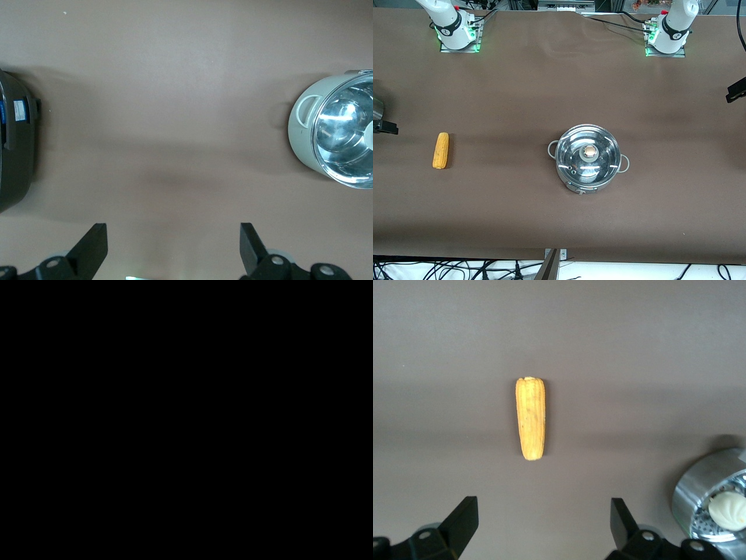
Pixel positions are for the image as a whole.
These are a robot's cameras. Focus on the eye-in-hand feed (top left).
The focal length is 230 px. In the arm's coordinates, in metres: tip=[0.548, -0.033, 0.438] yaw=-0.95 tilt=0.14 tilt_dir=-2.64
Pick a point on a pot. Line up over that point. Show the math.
Pot: at (300, 134)
Spot straight below the gripper: (187, 128)
Offset right in the picture: about 0.259 m
Offset up in the picture: about -0.004 m
Picture right, in the arm's axes = (cos(yaw), sin(yaw)) = (cos(-0.95), sin(-0.95)) = (0.582, -0.813)
Picture up, in the arm's axes = (-sin(yaw), cos(yaw)) = (0.813, 0.582)
Move = offset right * picture right + offset up * picture up = 0.259 * (0.582, -0.813) + (-0.004) * (0.813, 0.582) = (0.147, -0.213) m
Target = tip + move = (0.548, -0.033) + (0.147, -0.213) = (0.695, -0.246) m
Distance to move = sqrt(0.147^2 + (-0.213)^2) = 0.259 m
Lined up before moving (within 0.02 m)? 0.259 >= 0.02, so no
